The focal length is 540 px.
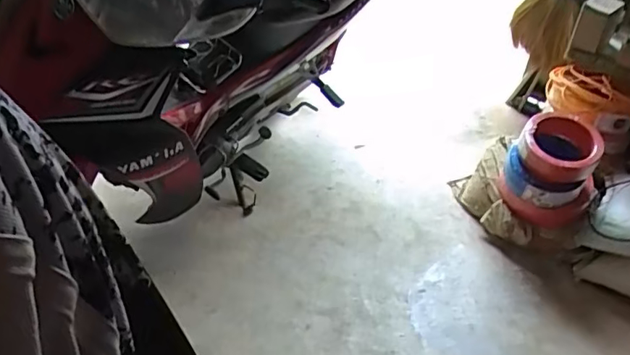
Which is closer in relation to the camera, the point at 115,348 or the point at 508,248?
the point at 115,348

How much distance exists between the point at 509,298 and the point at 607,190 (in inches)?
20.54

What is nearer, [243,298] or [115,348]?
[115,348]

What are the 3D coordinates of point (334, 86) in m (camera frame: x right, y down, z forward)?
(0.079, -0.362, 2.163)

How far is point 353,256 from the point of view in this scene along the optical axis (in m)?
1.53

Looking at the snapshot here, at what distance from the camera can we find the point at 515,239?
155.7cm

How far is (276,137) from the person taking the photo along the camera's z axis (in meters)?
2.16

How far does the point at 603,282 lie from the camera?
1.47 meters

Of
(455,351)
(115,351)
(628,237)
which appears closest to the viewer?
(115,351)

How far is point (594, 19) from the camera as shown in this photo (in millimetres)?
1573

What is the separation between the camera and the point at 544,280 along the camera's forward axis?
1.54m

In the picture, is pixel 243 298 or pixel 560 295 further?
pixel 560 295

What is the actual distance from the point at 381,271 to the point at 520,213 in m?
0.44

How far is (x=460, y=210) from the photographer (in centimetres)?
173.3

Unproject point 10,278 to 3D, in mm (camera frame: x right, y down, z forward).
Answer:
(-88, 29, 157)

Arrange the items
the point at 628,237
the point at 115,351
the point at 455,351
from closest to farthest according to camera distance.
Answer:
the point at 115,351, the point at 455,351, the point at 628,237

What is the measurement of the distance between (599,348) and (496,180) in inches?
21.03

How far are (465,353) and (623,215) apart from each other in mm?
673

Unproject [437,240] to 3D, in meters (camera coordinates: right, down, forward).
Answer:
(0.357, 0.185, 1.587)

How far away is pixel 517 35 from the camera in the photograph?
76.53 inches

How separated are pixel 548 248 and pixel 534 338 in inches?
11.75

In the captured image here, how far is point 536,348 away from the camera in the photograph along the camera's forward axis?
1.31m

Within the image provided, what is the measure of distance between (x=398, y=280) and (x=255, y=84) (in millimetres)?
672
